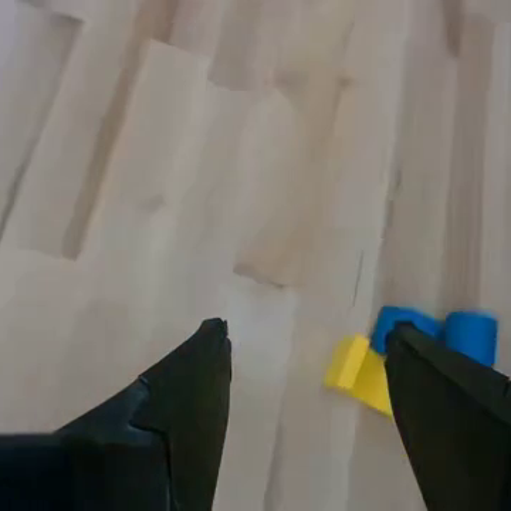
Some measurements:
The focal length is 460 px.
Operator: Scanning the image right to left, which of the yellow block at (356, 375) or the blue block at (470, 327) would the arm reach last?
Robot: The yellow block.
Operator: Which would survive longer if the image were gradually cropped from the right: the blue block at (470, 327) or the yellow block at (356, 375)?
Robot: The yellow block.
